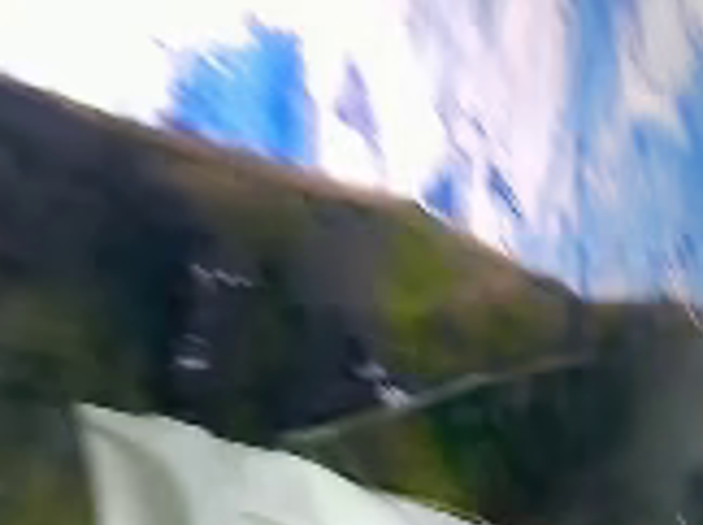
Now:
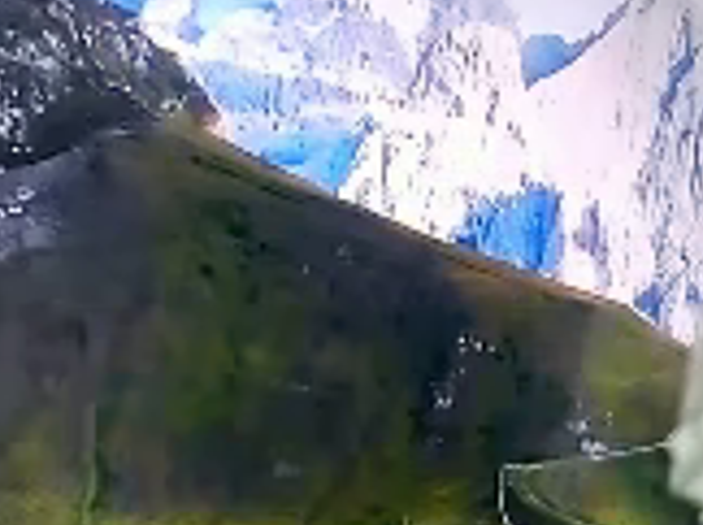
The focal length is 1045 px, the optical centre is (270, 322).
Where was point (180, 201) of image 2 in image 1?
out of view
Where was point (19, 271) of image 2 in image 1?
out of view
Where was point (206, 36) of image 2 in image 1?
out of view
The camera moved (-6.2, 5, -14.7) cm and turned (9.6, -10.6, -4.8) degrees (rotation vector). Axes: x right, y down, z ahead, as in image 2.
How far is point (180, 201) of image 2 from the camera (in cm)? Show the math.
In image 1: out of view, so can't triangulate
Estimated depth ≈ 39.4 cm
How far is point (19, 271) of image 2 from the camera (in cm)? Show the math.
In image 1: out of view, so can't triangulate
Estimated depth ≈ 35.9 cm
